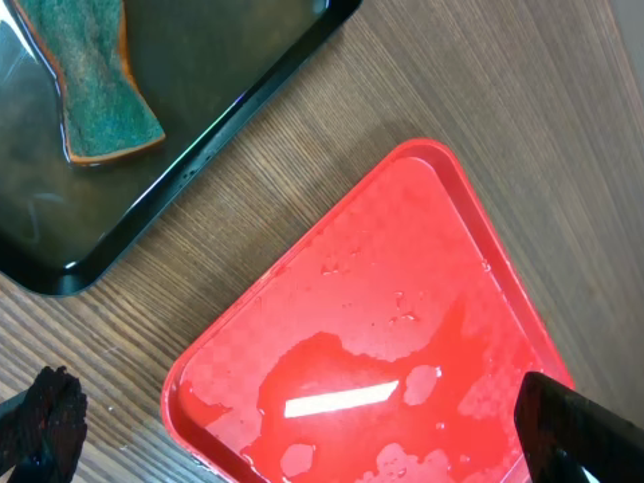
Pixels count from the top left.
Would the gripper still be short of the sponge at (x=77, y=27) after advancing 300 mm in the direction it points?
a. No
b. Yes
a
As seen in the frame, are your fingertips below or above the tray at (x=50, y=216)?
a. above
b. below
b
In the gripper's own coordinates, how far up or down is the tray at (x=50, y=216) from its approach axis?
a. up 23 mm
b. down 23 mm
b
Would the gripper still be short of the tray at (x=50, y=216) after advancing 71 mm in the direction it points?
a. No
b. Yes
b
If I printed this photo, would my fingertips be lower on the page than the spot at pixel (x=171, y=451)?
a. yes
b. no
b
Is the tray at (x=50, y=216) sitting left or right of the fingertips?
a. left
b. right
a
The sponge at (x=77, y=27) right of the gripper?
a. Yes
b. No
b
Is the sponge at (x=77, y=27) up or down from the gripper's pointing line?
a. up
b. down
a
